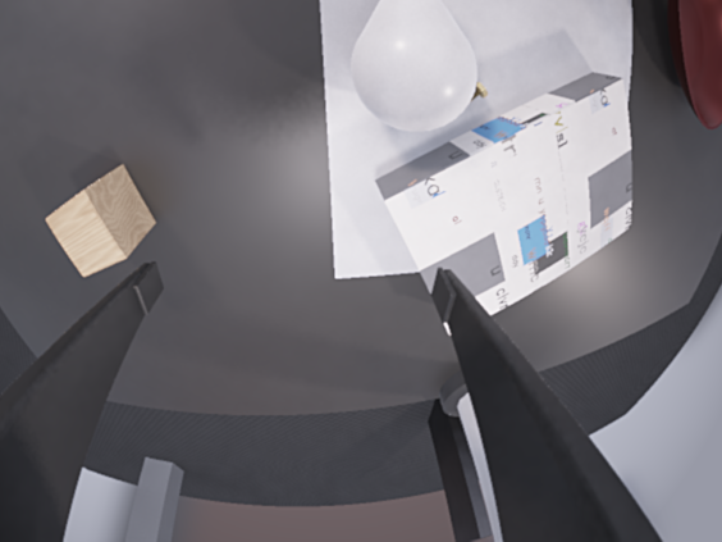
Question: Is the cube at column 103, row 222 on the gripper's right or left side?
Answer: left

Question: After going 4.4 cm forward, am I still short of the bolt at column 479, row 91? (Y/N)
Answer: Y

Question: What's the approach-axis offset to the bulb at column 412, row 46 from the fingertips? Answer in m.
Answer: about 0.037 m

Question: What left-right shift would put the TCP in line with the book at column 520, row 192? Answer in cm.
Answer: 12.0 cm to the right

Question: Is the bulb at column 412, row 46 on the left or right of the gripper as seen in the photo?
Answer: right

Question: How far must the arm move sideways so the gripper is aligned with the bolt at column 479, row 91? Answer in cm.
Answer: 9.4 cm to the right

